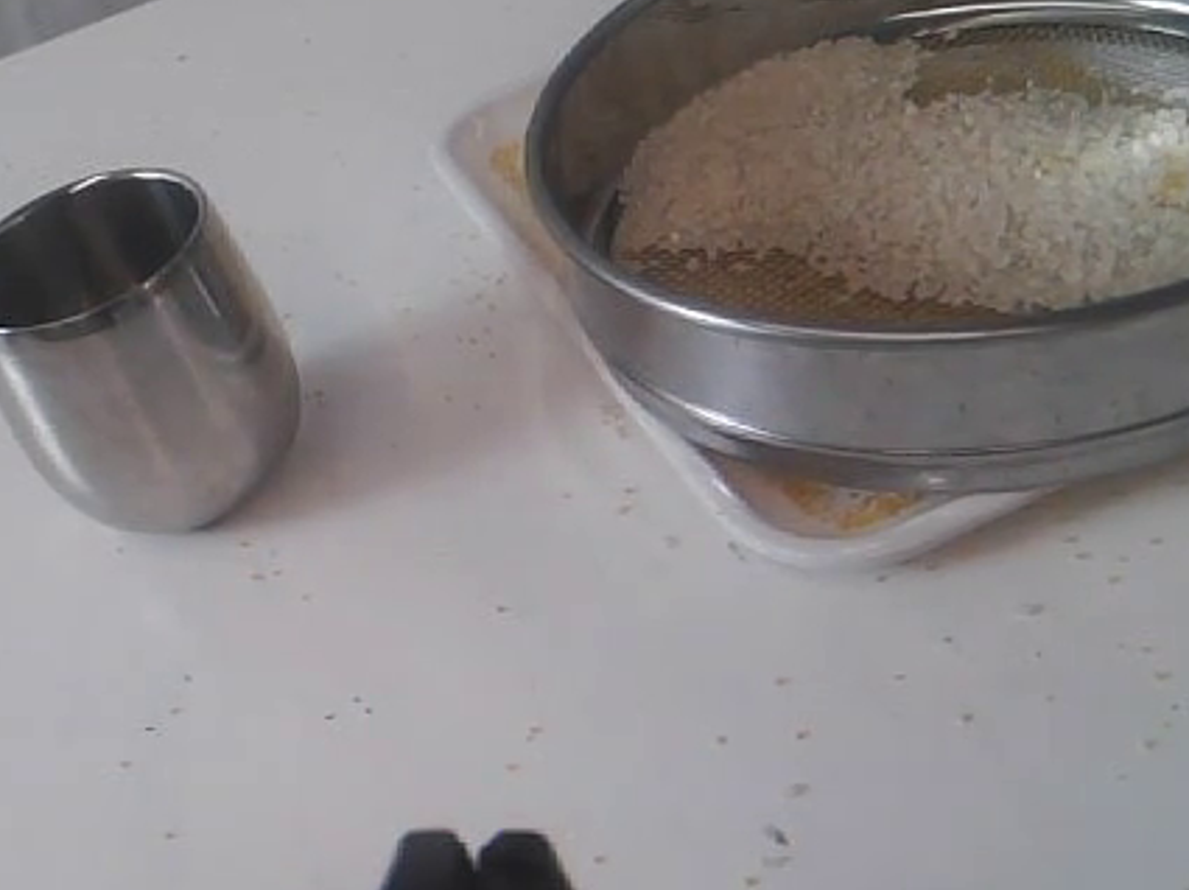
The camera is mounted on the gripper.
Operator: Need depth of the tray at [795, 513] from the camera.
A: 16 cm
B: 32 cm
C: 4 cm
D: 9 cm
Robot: B: 32 cm
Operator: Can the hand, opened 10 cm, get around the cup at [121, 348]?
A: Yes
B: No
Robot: A: Yes
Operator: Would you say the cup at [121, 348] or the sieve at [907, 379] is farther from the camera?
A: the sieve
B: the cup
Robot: B: the cup
